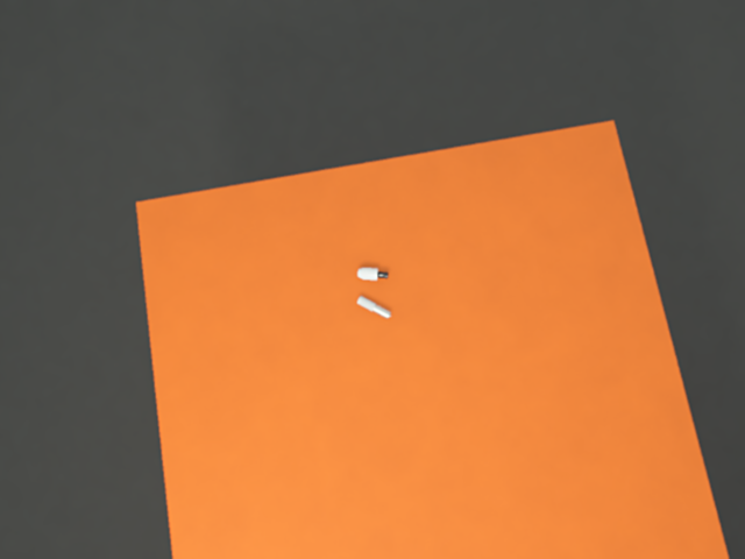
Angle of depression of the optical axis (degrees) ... 77
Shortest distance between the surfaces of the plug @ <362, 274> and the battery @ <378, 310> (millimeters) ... 22
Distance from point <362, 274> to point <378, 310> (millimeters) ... 50
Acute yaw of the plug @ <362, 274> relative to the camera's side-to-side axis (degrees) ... 6
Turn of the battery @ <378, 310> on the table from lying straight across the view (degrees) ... 29
